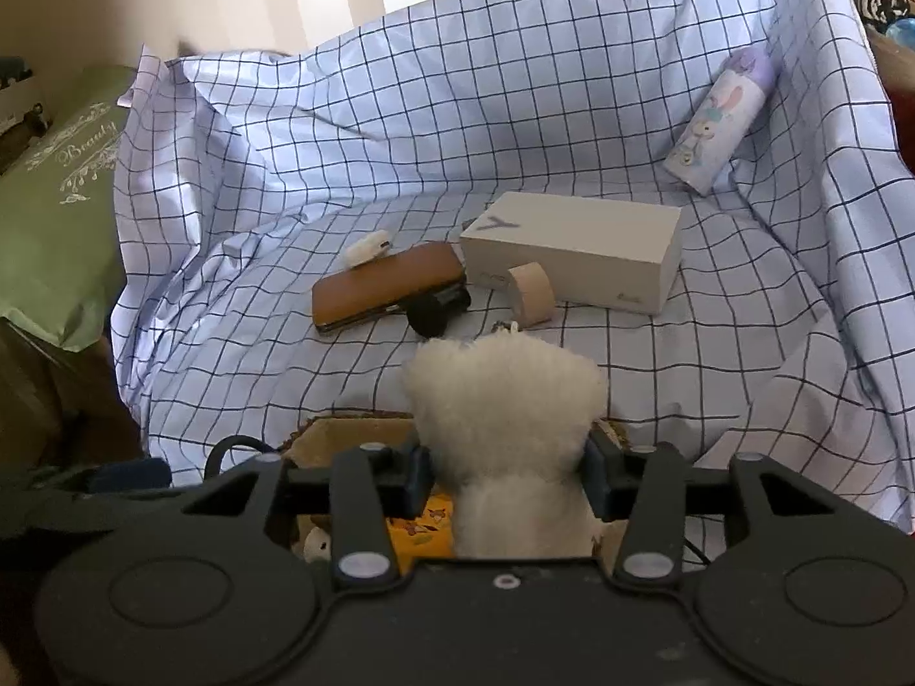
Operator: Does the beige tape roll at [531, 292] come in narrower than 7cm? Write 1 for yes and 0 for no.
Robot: 1
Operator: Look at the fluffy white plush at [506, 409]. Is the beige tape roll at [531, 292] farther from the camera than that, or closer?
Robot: Farther
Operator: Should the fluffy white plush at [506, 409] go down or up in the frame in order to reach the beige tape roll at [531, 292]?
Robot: Up
